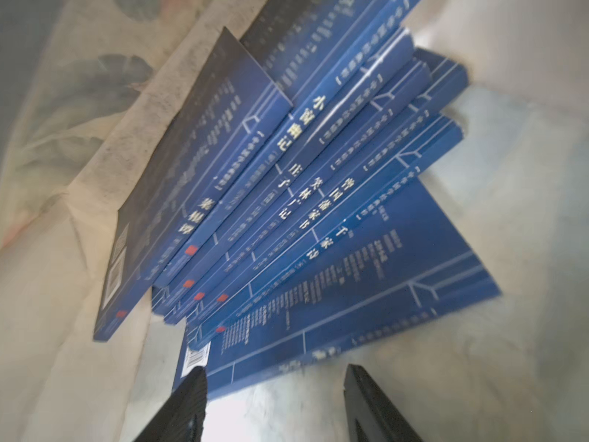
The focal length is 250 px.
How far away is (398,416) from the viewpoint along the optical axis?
0.221 feet

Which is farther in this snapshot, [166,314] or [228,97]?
[166,314]

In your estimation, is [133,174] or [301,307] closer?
[301,307]

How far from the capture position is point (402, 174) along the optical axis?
12.0cm

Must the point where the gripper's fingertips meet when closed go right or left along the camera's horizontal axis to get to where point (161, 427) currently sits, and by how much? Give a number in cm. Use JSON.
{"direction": "left", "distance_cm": 2.8}

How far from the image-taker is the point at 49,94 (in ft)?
0.433

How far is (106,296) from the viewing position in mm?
170

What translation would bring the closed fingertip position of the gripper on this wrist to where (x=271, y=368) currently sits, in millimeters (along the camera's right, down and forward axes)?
(-7, 20, 36)

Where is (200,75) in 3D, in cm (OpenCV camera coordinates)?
(-7.1, -10.1, 18.4)

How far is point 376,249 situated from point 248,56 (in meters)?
0.114

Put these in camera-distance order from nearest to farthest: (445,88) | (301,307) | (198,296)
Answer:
(445,88), (301,307), (198,296)

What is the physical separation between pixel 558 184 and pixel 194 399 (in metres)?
0.146

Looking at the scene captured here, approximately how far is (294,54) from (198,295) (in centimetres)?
14.0

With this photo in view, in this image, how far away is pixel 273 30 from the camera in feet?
0.475

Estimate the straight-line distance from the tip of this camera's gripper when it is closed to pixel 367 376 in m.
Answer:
0.032

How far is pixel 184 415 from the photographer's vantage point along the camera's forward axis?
6.6 cm

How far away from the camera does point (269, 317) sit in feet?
0.470

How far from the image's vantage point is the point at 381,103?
11.1 centimetres

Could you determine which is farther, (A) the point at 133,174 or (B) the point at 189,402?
(A) the point at 133,174

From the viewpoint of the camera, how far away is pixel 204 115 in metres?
0.151

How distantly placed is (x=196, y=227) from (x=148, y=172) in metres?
0.105

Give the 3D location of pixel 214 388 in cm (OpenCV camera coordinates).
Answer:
(-5.0, 9.5, 14.5)

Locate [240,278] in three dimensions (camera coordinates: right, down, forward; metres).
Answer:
(-0.034, 0.033, 0.149)

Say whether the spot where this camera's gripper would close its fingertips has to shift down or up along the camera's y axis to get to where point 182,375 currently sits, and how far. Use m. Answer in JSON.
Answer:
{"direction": "down", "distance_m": 0.044}

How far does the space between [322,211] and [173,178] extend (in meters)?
0.096

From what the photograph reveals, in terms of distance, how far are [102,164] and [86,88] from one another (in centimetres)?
7.0

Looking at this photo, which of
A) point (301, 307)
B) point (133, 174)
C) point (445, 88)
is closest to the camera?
point (445, 88)
